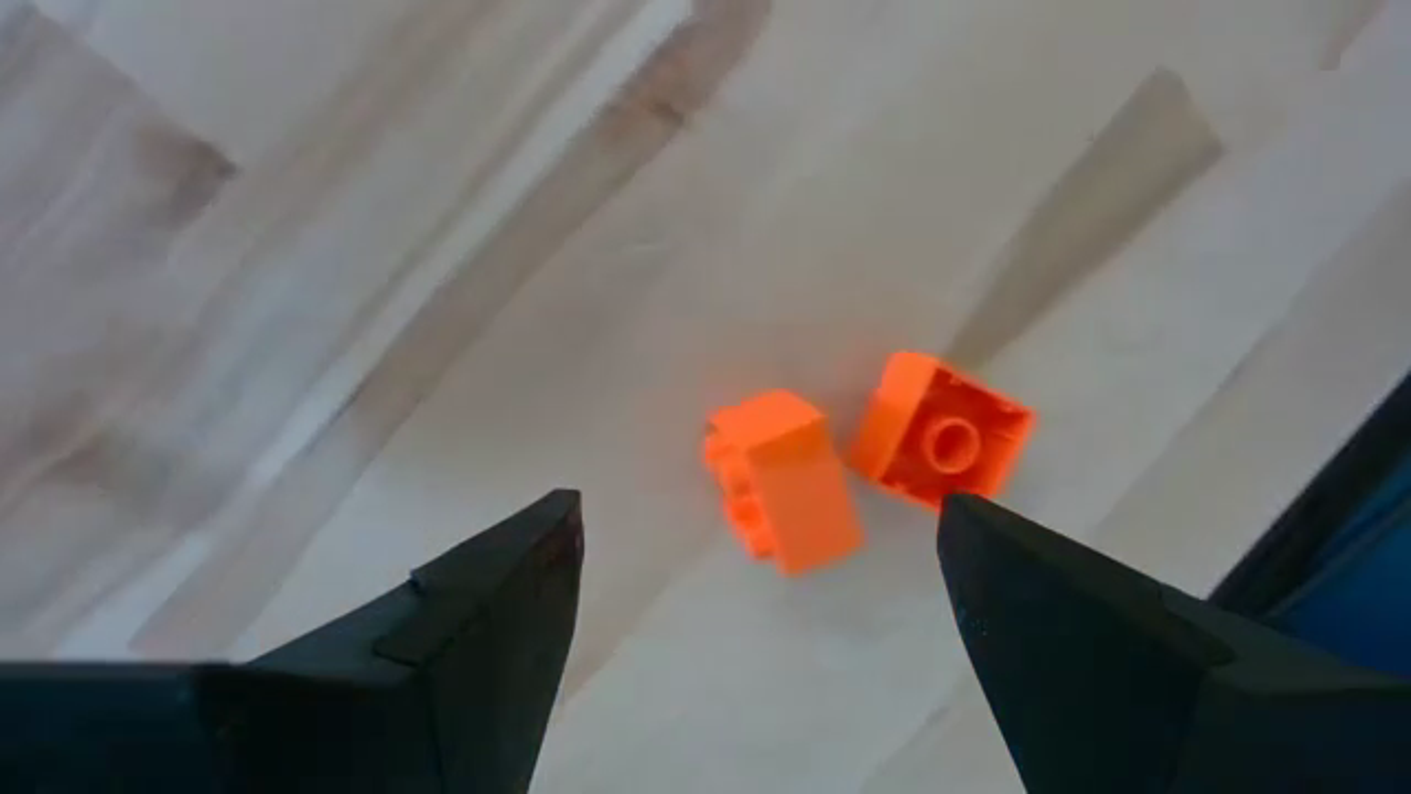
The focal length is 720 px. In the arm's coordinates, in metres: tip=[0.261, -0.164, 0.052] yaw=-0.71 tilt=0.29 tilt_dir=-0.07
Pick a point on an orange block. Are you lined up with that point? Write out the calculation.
Orange block: pixel (772, 459)
Going straight down, the gripper lands at: (687, 433)
Error right in the image: about 0.011 m
Error up in the image: about 0.001 m
Image right, in the arm's axes = (cos(yaw), sin(yaw)) = (cos(-0.71), sin(-0.71)) = (0.758, -0.652)
Image up, in the arm's axes = (-sin(yaw), cos(yaw)) = (0.652, 0.758)
Move = error right * image right + error up * image up = 0.011 * (0.758, -0.652) + 0.001 * (0.652, 0.758) = (0.009, -0.006) m
Goal = tip + move = (0.261, -0.164) + (0.009, -0.006) = (0.270, -0.170) m
Distance to move = sqrt(0.009^2 + (-0.006)^2) = 0.011 m
Lined up (within 0.02 m)? 0.011 < 0.02, so yes
